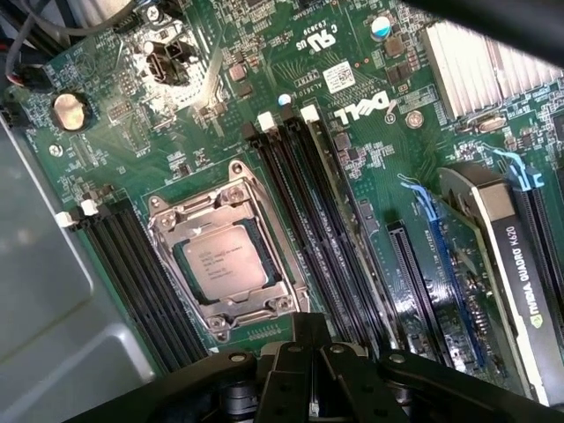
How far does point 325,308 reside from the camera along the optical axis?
0.203 metres

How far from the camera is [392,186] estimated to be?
17.9 cm

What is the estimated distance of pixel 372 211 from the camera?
0.184 m

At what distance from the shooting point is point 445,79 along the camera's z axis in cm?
15.1

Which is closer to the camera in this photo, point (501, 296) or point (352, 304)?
point (501, 296)

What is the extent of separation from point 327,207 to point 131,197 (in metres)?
0.119

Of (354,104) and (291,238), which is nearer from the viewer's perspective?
(354,104)

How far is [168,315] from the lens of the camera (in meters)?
0.225

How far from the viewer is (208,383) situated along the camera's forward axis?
9.0cm

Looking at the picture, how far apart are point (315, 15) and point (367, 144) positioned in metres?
0.066

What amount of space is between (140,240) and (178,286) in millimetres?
38

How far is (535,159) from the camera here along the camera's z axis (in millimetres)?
163

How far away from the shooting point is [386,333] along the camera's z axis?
0.198m

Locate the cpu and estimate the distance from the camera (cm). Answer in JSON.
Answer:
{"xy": [219, 264], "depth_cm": 20.1}

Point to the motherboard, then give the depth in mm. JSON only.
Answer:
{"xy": [291, 114], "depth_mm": 160}

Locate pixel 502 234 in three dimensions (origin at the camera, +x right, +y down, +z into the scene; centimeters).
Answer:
(6.9, 0.6, 10.8)

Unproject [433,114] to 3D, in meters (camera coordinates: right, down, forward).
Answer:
(0.073, -0.049, 0.166)

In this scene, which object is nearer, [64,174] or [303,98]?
[303,98]

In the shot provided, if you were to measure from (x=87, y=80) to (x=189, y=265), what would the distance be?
0.121 metres
